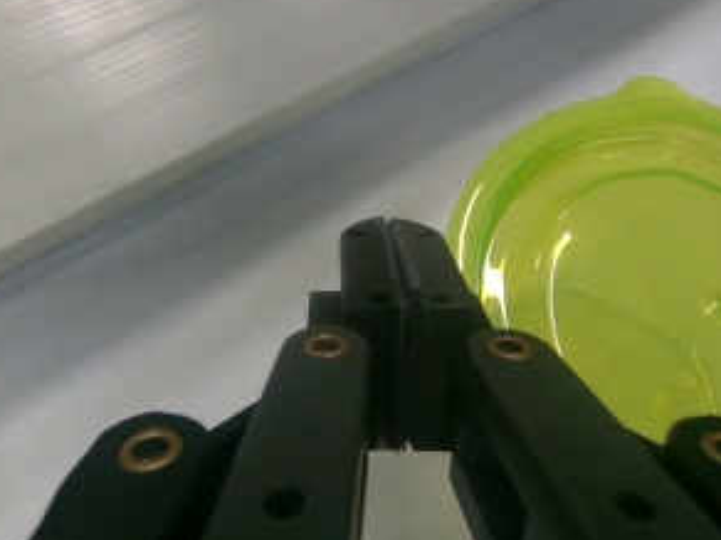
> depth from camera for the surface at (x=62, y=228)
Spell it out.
six inches
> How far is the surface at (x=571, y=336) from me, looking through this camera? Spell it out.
six inches
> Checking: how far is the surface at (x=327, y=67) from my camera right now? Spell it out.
eight inches
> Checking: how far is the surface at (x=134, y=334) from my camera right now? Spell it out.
six inches
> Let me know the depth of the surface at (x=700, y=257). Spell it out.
seven inches
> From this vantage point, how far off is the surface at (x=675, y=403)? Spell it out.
six inches
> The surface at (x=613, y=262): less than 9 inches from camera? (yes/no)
yes
